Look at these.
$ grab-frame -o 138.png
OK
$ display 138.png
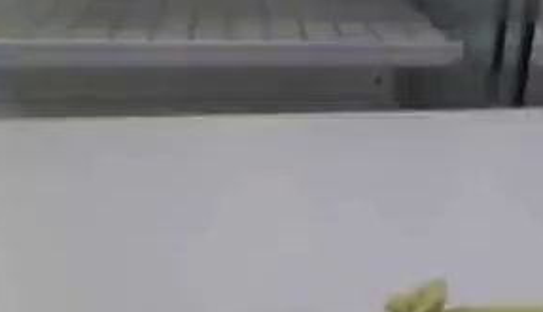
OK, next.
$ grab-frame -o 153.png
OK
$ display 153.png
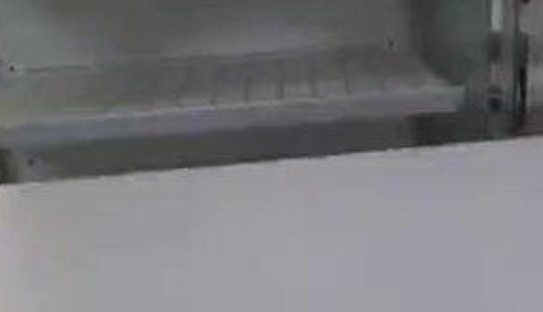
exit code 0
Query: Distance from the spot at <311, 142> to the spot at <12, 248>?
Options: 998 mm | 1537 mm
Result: 998 mm
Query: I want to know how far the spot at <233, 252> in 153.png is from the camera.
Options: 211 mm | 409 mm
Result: 409 mm
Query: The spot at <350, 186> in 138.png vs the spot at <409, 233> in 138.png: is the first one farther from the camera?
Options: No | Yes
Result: Yes
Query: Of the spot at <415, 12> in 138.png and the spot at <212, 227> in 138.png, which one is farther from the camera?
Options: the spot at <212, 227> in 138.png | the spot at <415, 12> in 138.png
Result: the spot at <415, 12> in 138.png
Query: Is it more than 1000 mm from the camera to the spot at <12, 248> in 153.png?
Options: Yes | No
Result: No
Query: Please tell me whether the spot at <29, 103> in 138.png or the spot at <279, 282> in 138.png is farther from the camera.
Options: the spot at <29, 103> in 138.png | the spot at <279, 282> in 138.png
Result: the spot at <29, 103> in 138.png
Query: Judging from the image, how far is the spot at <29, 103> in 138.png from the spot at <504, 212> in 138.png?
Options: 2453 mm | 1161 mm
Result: 1161 mm
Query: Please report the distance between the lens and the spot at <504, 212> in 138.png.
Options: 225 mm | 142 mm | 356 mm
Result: 356 mm
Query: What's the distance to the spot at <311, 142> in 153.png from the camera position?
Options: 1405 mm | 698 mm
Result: 1405 mm
